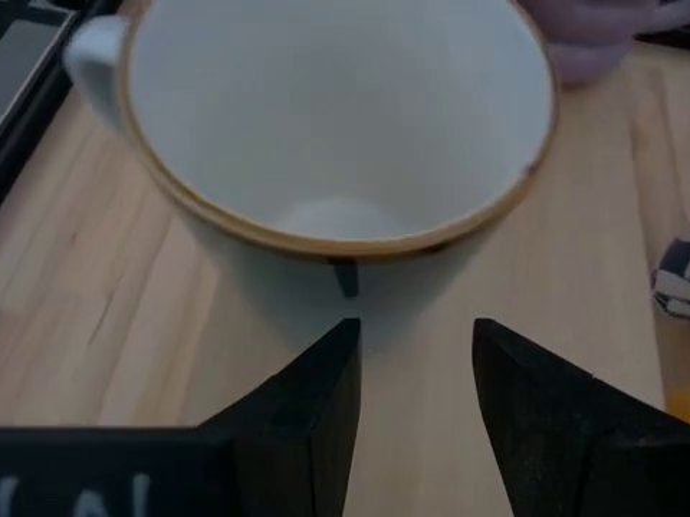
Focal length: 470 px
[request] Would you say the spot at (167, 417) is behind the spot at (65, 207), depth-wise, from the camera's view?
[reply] No
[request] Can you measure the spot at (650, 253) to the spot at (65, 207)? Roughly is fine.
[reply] 49 centimeters
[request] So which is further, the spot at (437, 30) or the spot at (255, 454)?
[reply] The spot at (437, 30)
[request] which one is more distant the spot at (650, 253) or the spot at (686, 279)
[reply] The spot at (650, 253)
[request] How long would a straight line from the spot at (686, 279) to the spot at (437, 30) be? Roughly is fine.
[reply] 31 centimeters
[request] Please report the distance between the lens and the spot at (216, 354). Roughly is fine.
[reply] 34 centimeters
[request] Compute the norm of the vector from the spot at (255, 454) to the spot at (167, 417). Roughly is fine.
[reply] 31 centimeters
